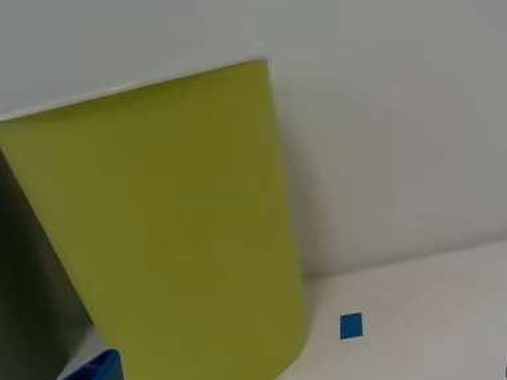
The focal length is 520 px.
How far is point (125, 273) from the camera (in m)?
0.334
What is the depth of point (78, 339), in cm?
52.3
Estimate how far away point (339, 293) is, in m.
0.499
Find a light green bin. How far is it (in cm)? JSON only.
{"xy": [172, 241], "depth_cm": 32.7}
